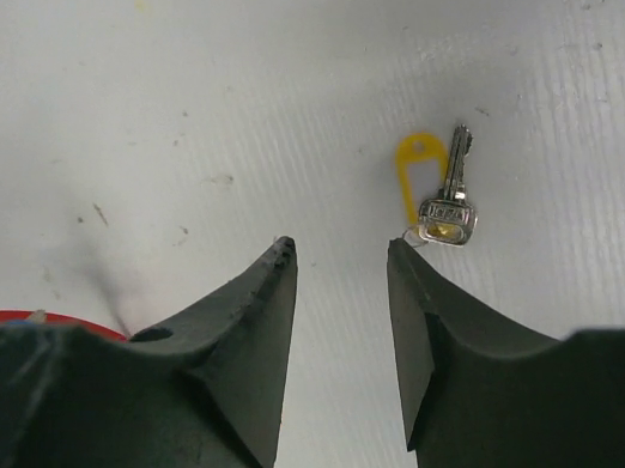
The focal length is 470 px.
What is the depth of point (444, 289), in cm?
10.1
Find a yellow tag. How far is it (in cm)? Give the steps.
Location: (420, 155)
Opposite edges: (400, 182), (444, 174)
Apparent size = √((444 − 400)² + (182 − 174)²) = 45 px
Actual size ≈ 1.9 cm
Depth = focal length × actual size ÷ apparent size = 470 × 1.9 ÷ 45 = 19.8 cm
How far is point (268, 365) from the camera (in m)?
0.097
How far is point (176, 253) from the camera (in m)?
0.256
